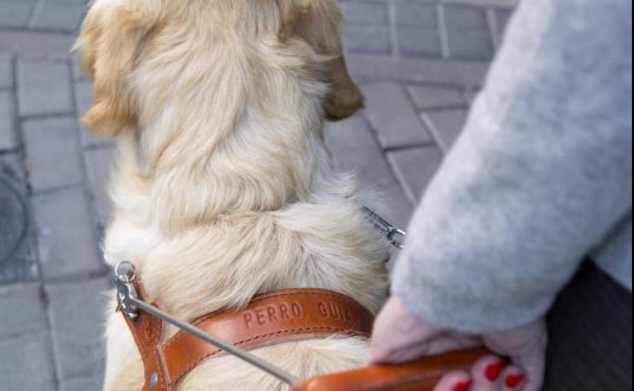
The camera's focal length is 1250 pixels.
[request] How far should the jaws open to grab the metal clip @ (x=126, y=289)?
A. 34mm
B. 18mm
[reply] B
[request] To pick up the brown leather harness @ (x=246, y=331), how wide is it across?
A. 18mm
B. 26mm
C. 37mm
D. 53mm
[reply] C
[request] Measure the straight-line distance from the brown leather harness @ (x=246, y=331) to the metal clip @ (x=126, y=289).
A. 223mm
B. 130mm
[reply] B
[request] Compute the depth of the brown leather harness @ (x=246, y=331) in camera coordinates.
A. 5586mm
B. 3281mm
C. 1132mm
D. 1927mm
[reply] C
